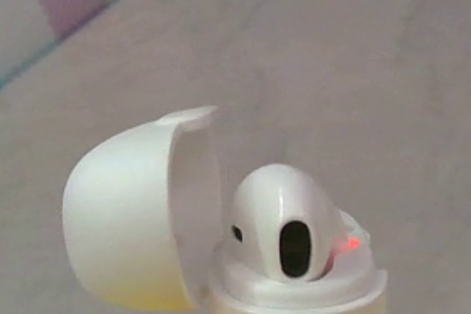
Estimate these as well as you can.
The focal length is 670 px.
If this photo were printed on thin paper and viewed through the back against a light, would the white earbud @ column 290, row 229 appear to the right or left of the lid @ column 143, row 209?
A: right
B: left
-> B: left
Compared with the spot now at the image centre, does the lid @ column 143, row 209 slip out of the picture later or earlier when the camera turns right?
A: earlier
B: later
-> A: earlier
